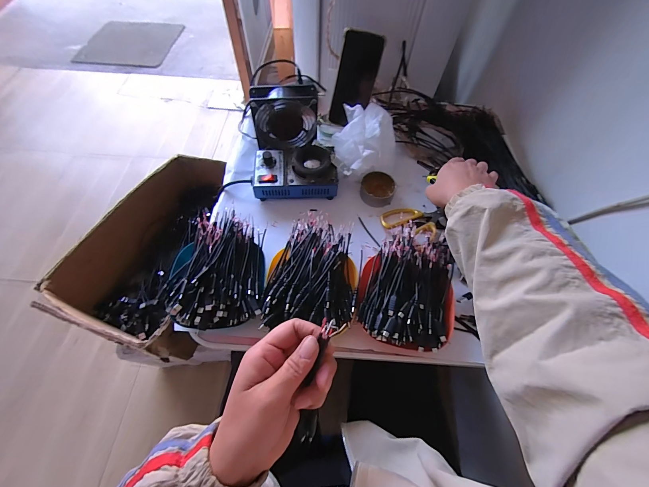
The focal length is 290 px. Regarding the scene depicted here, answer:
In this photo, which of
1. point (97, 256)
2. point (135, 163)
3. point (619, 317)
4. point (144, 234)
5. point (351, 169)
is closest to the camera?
point (619, 317)

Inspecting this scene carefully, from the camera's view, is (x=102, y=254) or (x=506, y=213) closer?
(x=506, y=213)

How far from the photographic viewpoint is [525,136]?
598 millimetres

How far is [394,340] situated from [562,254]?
0.698 feet

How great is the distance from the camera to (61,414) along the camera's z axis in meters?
0.793

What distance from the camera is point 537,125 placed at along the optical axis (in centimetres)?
57.1

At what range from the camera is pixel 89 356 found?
2.829 ft

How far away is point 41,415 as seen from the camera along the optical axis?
0.785 m

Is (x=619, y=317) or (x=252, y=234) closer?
(x=619, y=317)

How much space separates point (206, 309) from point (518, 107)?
28.65 inches

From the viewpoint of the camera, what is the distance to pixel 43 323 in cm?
91.3

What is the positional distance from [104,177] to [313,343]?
4.570 ft

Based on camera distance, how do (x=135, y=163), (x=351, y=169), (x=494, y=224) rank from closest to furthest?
(x=494, y=224) → (x=351, y=169) → (x=135, y=163)

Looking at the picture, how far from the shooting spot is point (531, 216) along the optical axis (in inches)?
12.71

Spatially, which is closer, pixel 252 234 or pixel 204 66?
pixel 252 234

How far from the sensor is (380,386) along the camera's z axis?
500mm

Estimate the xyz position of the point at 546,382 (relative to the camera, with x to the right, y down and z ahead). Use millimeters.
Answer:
(175, 110, 228)

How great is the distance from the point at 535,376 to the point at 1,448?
1.214 meters

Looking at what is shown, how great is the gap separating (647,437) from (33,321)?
4.430ft

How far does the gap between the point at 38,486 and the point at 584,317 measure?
3.988 ft

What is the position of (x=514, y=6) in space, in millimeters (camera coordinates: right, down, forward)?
(433, -539, 660)

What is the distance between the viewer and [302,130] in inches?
22.34

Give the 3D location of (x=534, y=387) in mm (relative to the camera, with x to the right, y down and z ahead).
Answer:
(172, 118, 237)
